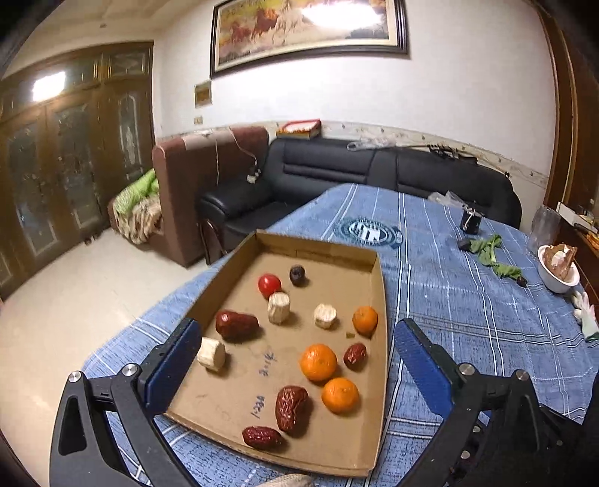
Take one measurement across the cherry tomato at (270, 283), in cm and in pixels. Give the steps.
Real size ≈ 3.0 cm
Edge pixels: (259, 290), (279, 278)
Size in pixels = √((279 - 259)² + (290 - 278)²) = 23 px
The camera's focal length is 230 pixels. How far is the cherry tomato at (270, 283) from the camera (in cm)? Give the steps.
Distance = focal length · real size / size in pixels = 230 · 3.0 / 23 = 30.0 cm
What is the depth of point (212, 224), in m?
1.450
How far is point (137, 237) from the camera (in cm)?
174.0
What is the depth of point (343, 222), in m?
0.523
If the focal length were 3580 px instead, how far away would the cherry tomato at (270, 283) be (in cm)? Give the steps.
Distance = focal length · real size / size in pixels = 3580 · 3.0 / 23 = 467.0 cm
